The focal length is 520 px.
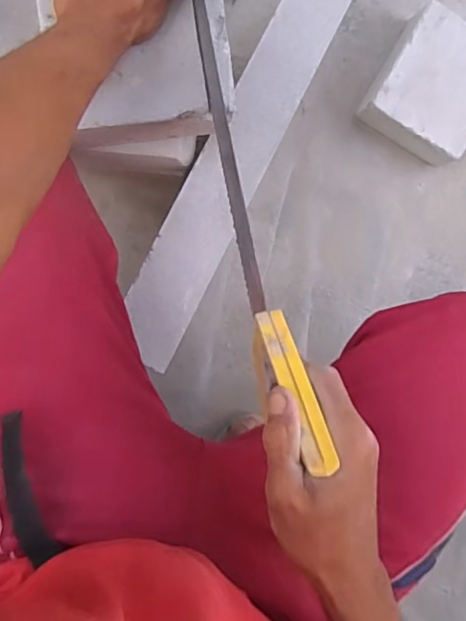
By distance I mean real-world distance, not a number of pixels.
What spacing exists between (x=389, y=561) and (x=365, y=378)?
0.15 meters

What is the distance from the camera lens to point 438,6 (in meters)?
0.69

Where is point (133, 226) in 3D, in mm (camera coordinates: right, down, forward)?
(-142, -129, 741)

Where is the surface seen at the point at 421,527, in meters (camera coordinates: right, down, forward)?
(0.165, 0.179, 0.492)

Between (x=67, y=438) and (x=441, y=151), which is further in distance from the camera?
(x=441, y=151)

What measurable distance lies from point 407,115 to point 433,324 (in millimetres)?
354

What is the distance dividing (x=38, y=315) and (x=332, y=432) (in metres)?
0.25

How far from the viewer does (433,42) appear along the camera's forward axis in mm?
690

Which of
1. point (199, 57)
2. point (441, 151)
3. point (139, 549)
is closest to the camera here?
point (139, 549)

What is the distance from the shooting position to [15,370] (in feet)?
1.41

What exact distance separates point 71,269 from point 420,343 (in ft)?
1.07

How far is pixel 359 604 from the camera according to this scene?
359 millimetres

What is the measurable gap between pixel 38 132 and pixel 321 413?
0.26 m

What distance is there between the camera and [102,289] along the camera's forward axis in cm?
48.1

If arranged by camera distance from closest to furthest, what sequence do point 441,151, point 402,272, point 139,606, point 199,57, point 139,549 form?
point 139,606 < point 139,549 < point 199,57 < point 441,151 < point 402,272

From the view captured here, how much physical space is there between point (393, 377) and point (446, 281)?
0.39m

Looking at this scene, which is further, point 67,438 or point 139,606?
point 67,438

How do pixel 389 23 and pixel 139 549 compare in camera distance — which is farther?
pixel 389 23

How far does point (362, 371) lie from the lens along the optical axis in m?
0.53

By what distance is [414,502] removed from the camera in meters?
0.49

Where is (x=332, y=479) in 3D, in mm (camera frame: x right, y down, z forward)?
(64, 101, 356)

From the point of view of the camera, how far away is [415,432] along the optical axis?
49.4 cm

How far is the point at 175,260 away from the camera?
22.20 inches
